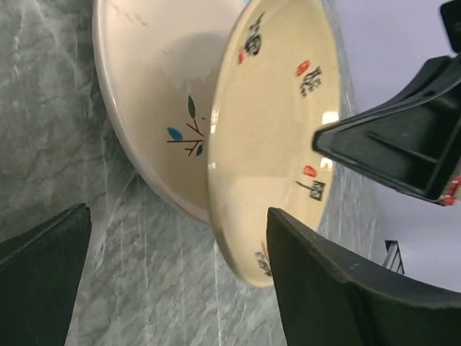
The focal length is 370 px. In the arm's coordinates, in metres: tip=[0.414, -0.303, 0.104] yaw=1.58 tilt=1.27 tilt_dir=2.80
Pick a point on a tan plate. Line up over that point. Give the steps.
Tan plate: pixel (278, 85)
Where the gripper would land: (177, 214)
Gap right in the image ≈ 0.070 m
Gap up in the image ≈ 0.079 m
Image right, in the arm's axes = (cos(yaw), sin(yaw)) = (cos(1.58), sin(1.58)) = (-0.009, 1.000)
Image up, in the arm's axes = (-sin(yaw), cos(yaw)) = (-1.000, -0.009)
Move = gap right * image right + gap up * image up = 0.070 * (-0.009, 1.000) + 0.079 * (-1.000, -0.009) = (-0.080, 0.069) m
Target = tip + move = (0.414, -0.303) + (-0.080, 0.069) = (0.334, -0.234) m
Length of the move = sqrt((-0.080)^2 + 0.069^2) = 0.106 m
Lined up before moving (within 0.02 m)? 0.106 >= 0.02, so no
